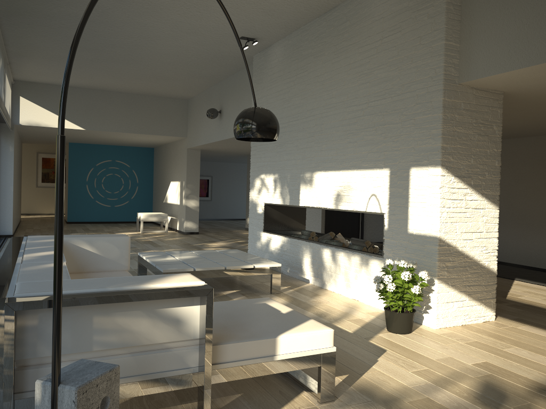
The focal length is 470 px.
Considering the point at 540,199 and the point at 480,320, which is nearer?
the point at 480,320

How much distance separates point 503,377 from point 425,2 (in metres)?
2.89

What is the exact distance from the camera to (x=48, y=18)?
5.69 m

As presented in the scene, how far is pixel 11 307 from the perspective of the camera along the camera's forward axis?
1.67 metres

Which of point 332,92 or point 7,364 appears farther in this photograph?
point 332,92

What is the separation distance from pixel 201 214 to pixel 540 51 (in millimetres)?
13185

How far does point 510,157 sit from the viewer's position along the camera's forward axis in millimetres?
7218

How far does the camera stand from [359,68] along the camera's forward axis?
184 inches

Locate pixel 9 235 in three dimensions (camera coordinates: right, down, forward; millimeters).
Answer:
(-5110, 712, 9163)

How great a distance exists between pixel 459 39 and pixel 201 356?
316 centimetres

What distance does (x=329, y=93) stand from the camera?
5.14 m

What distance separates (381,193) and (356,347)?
1595 millimetres

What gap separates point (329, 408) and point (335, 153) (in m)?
3.12

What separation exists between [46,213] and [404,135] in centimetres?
1487

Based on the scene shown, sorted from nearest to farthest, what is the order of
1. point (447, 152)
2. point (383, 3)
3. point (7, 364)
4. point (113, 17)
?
1. point (7, 364)
2. point (447, 152)
3. point (383, 3)
4. point (113, 17)

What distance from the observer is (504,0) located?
3.40 meters

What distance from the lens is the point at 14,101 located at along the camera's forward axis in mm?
9144

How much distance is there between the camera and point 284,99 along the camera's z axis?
6.09 meters

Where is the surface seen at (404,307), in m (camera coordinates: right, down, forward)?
(1.00, 0.83, 3.60)

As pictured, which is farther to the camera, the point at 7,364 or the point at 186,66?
the point at 186,66

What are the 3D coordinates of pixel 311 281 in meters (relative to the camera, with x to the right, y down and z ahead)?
(0.44, 0.95, 5.43)

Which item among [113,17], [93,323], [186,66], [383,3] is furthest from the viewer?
[186,66]

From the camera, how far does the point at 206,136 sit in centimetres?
947
